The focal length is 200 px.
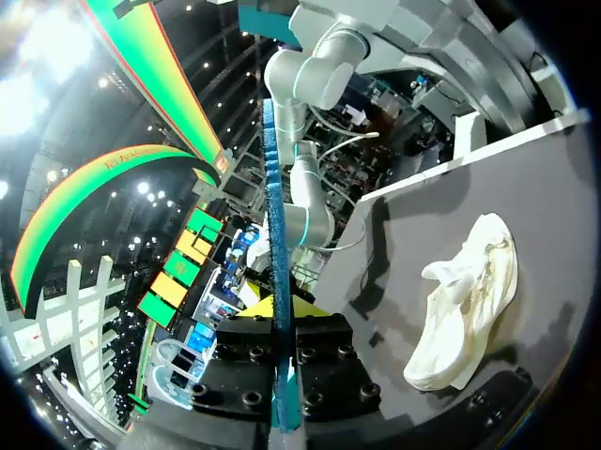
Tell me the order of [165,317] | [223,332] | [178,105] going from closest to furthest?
[223,332]
[178,105]
[165,317]

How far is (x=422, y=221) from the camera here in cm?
46.3

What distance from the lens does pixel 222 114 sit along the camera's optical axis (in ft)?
17.40

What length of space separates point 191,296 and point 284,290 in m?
7.39

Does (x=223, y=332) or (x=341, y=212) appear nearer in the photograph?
(x=223, y=332)

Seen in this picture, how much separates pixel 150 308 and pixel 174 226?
126.56 inches

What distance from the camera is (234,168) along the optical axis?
2.36 meters

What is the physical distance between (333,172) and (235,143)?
16.847 ft

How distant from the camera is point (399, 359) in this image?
28.9 centimetres

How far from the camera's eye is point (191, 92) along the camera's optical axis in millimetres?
3574

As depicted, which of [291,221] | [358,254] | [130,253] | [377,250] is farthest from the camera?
[130,253]

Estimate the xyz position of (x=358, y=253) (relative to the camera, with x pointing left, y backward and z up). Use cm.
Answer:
(-25.3, -75.6, -11.5)

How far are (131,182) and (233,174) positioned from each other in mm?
3531

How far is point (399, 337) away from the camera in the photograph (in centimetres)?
33.0

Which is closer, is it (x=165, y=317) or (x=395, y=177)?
(x=395, y=177)

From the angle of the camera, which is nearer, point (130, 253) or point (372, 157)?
point (372, 157)

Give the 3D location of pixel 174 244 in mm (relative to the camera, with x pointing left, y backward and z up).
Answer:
(4535, -6508, -741)

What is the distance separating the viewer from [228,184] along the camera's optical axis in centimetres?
237.4

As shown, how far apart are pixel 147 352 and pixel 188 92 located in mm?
8554

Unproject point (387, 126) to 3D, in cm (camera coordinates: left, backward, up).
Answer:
(-160.7, -286.7, 170.7)

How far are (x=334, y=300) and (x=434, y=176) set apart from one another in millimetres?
570

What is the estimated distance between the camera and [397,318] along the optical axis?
0.37 m

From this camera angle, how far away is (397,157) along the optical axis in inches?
100.45
